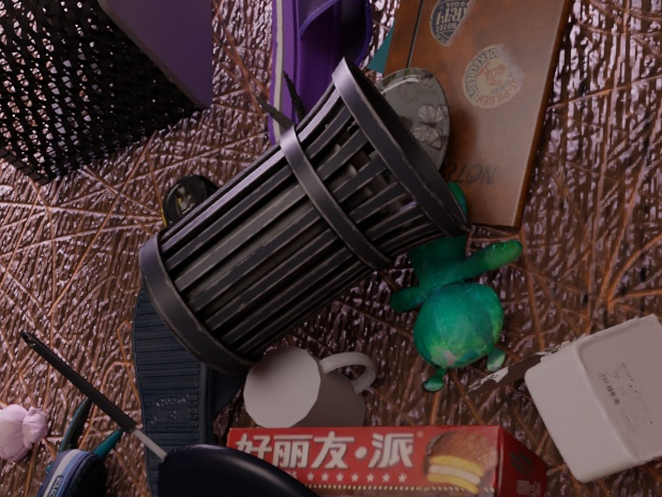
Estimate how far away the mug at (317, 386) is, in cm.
86.6
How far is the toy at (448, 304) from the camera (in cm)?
83.0
